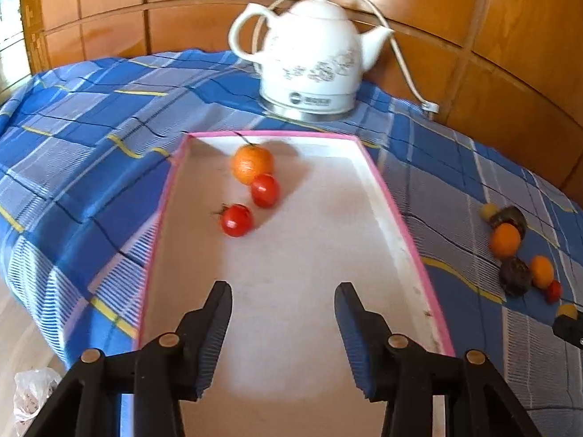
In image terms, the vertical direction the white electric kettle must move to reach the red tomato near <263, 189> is down.
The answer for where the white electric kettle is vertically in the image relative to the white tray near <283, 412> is up.
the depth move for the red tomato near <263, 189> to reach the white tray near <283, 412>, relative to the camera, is closer
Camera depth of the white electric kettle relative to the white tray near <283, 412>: farther.
